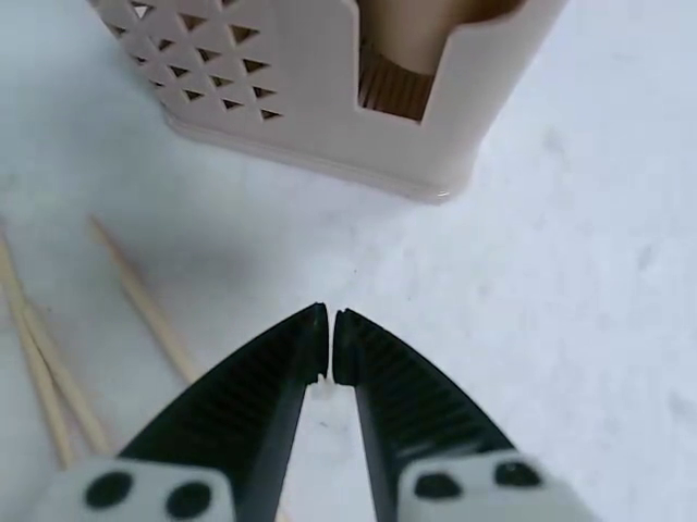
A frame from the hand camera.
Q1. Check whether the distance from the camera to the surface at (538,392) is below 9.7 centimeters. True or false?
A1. False.

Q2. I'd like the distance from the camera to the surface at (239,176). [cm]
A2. Close to 22.2 centimeters.

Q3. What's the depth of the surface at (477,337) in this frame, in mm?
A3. About 205 millimeters.

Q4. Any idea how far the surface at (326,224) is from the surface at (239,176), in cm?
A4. That's roughly 4.6 centimeters.

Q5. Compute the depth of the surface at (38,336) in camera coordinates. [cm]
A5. I'd say 20.1 centimeters.

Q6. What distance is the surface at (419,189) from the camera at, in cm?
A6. 21.8 centimeters or so.

